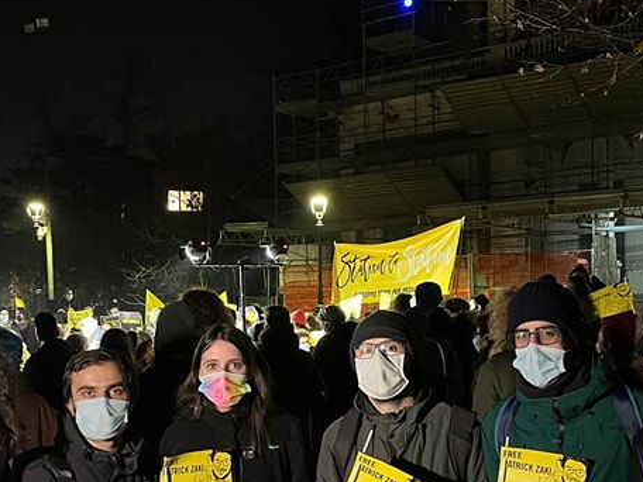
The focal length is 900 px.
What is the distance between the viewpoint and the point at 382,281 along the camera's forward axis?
13.3 m

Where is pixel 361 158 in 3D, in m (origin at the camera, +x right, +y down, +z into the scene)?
(1.45, -2.96, 33.04)

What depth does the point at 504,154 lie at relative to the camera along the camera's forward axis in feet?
103

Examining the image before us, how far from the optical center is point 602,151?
29.0m

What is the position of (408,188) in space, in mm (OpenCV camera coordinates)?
(2983, -1793, 31327)

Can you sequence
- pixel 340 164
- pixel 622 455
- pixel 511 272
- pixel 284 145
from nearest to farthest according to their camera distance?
pixel 622 455 < pixel 511 272 < pixel 340 164 < pixel 284 145

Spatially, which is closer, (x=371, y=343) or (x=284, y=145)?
(x=371, y=343)

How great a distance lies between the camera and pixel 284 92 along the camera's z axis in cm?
3896

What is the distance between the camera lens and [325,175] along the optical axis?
112ft

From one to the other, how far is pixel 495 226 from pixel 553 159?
3189 mm

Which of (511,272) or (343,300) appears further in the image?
(511,272)

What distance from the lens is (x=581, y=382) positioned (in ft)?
11.5

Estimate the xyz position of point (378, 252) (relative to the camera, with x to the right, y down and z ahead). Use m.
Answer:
(0.86, 0.19, 13.55)

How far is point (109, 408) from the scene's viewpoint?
11.5ft

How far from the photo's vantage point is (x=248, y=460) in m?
3.63

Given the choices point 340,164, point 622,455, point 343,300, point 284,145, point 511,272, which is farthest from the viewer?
point 284,145

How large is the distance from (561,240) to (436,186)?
14.8ft

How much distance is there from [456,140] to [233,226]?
8.92 m

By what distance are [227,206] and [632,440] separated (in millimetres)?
51856

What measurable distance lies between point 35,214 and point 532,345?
2702 centimetres

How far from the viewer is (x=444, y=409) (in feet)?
11.9

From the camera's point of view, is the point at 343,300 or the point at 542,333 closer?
the point at 542,333

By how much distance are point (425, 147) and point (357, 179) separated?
2766 mm
